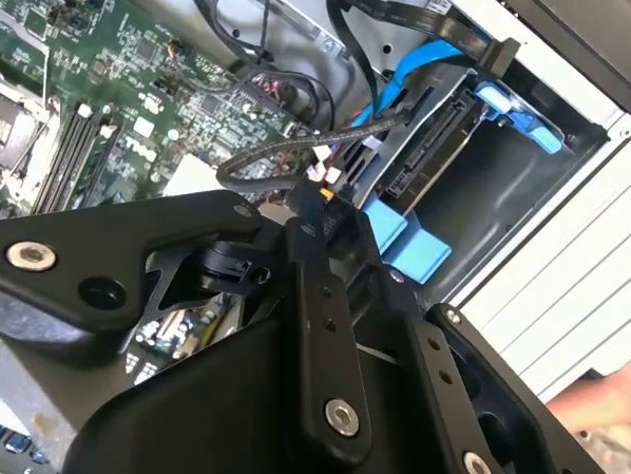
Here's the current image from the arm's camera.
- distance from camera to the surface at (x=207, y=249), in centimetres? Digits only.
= 10.1
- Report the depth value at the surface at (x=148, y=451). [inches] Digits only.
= 2.2
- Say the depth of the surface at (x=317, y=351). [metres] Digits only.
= 0.076
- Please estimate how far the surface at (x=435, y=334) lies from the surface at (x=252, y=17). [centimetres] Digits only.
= 28.7
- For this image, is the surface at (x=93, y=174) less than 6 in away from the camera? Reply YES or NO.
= NO.
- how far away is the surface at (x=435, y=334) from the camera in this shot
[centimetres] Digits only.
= 10.1
